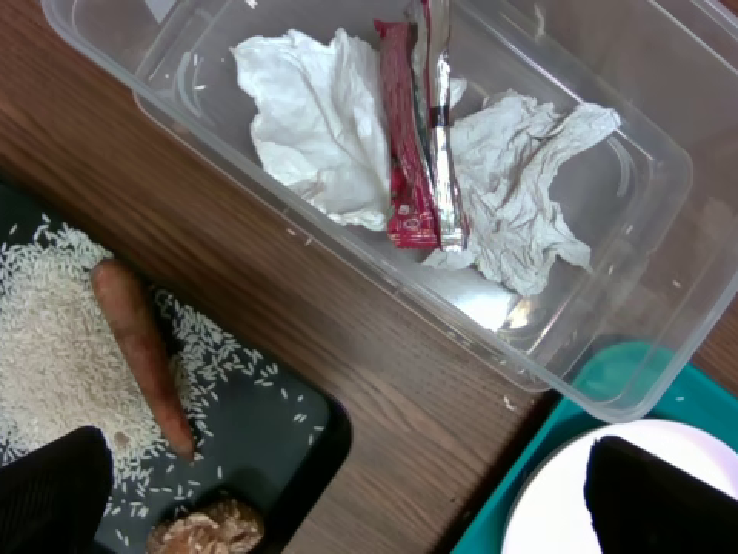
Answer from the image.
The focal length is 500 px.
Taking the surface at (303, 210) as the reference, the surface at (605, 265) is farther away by 0.080 meters.
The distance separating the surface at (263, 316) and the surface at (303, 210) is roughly 0.086 meters.
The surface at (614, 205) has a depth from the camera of 0.330 meters.
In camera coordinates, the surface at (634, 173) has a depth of 0.331 meters.
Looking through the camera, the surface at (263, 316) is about 0.305 meters away.
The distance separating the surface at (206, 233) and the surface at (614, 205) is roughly 0.261 meters.
